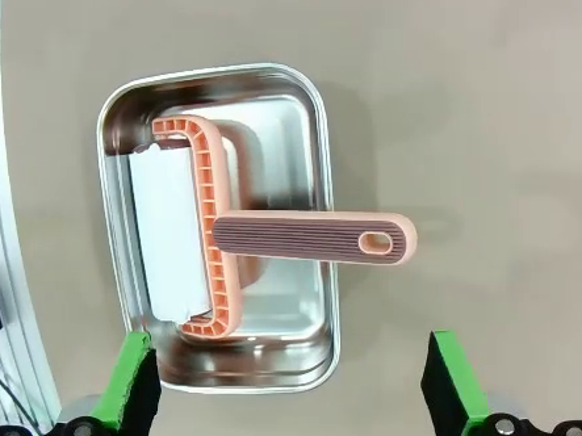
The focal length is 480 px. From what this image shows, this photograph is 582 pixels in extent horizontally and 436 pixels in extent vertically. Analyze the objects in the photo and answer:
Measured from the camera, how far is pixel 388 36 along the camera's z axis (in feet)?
0.905

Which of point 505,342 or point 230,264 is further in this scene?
point 505,342

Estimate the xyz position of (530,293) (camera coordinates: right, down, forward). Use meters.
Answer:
(0.163, 0.051, 0.294)

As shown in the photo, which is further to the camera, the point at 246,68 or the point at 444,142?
the point at 444,142

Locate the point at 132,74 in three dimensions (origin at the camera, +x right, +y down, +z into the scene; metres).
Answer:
(-0.107, -0.097, 0.299)

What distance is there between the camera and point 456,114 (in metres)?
0.280

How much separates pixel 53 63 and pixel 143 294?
180 millimetres

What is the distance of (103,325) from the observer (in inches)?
13.18

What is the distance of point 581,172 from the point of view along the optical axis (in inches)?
10.83

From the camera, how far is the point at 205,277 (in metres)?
0.273

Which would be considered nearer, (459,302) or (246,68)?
(246,68)

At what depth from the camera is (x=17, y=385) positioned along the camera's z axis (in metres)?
0.534

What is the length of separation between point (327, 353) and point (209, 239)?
9.5 cm

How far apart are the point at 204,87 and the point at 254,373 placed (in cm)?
17.1

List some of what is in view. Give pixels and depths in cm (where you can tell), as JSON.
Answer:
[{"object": "brush", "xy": [313, 235], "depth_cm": 22.9}, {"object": "pan", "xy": [318, 151]}]

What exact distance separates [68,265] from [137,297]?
92 mm

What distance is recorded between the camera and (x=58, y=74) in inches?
11.97

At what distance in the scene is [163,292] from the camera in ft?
0.907
